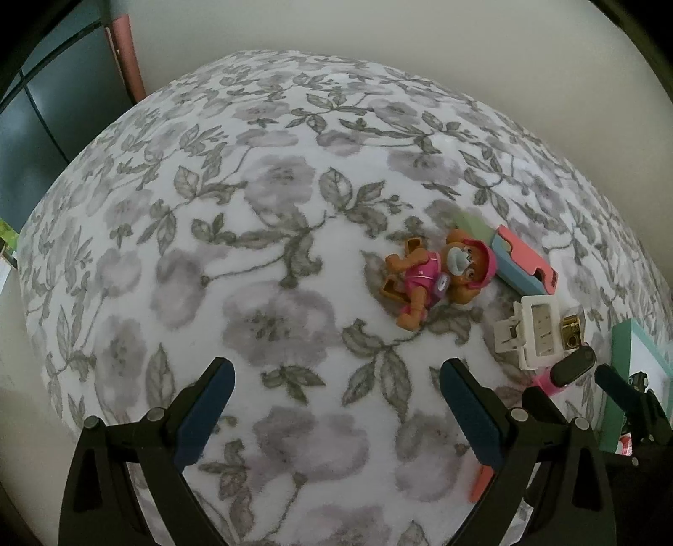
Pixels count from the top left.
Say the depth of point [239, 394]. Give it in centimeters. 13.7 cm
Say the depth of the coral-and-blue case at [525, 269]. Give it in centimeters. 15.8 cm
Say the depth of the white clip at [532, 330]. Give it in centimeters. 13.6 cm
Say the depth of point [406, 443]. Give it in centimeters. 12.9 cm
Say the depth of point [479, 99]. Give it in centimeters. 31.9 cm
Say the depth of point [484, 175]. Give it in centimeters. 22.0 cm
